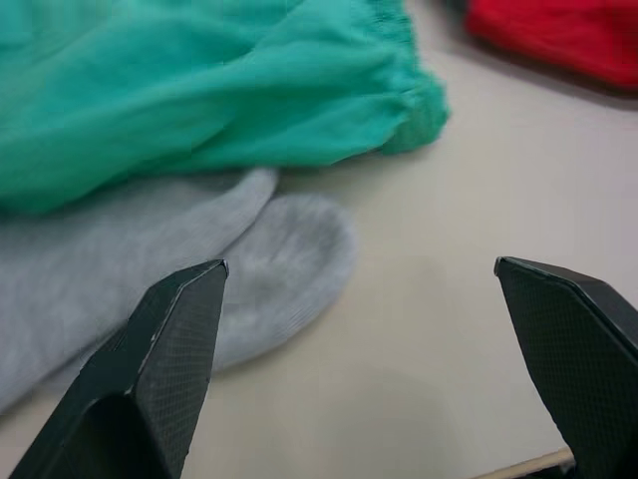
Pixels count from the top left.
The estimated depth of the surface at (212, 263) from the camera is 94 mm.
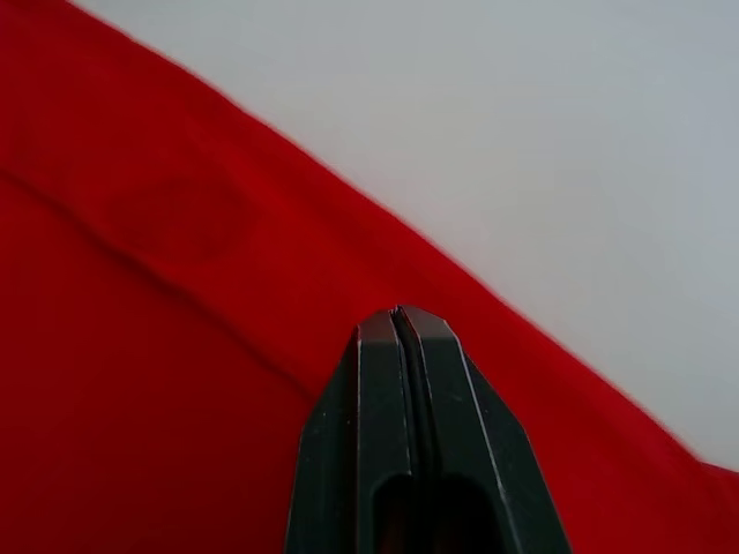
The estimated depth of the surface at (419, 388) from the camera is 65 mm.
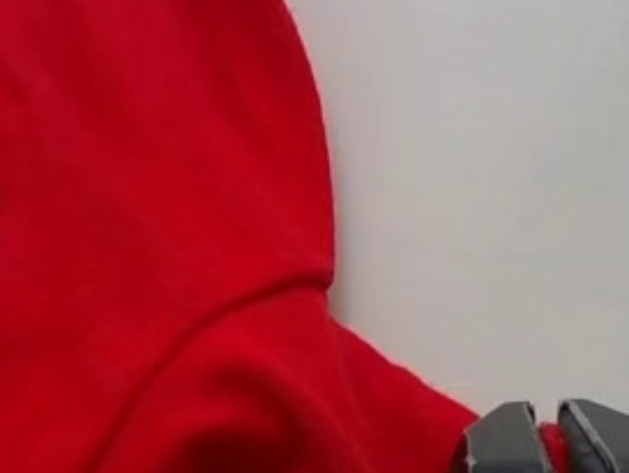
The estimated depth of the surface at (125, 411) from the camera is 116 mm.
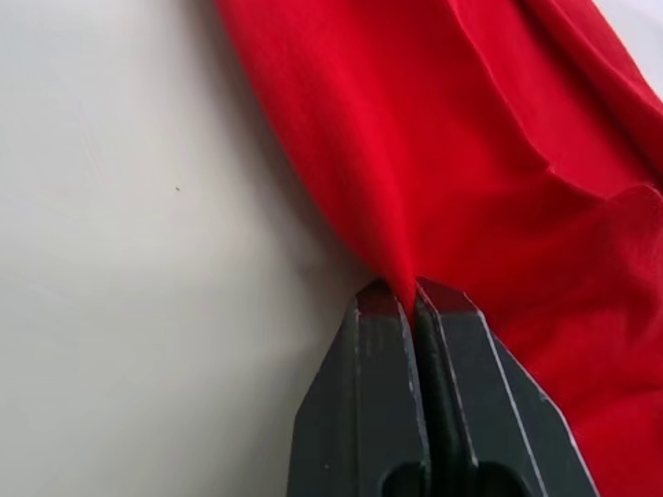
The estimated depth of the surface at (196, 231) from the camera is 95 mm.
